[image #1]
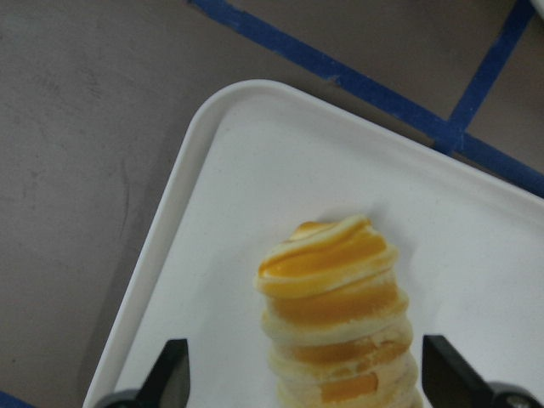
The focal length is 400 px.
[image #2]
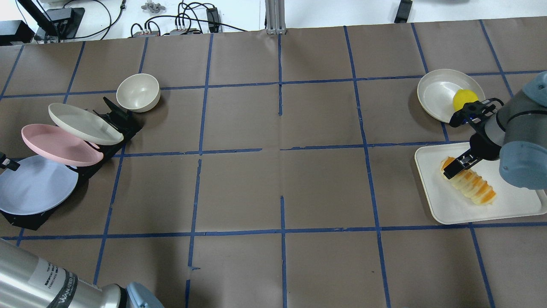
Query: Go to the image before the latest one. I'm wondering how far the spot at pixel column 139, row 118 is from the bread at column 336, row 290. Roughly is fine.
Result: roughly 12 cm
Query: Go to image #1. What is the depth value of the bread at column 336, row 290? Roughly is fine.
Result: Estimated at 16 cm.
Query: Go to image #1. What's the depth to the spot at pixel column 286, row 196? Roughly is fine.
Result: About 19 cm from the camera.
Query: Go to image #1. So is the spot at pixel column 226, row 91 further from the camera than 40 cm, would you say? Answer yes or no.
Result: No
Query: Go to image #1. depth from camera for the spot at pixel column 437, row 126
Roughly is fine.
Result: Roughly 19 cm from the viewpoint.
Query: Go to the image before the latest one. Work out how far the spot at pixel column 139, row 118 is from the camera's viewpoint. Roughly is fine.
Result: Its depth is about 19 cm.
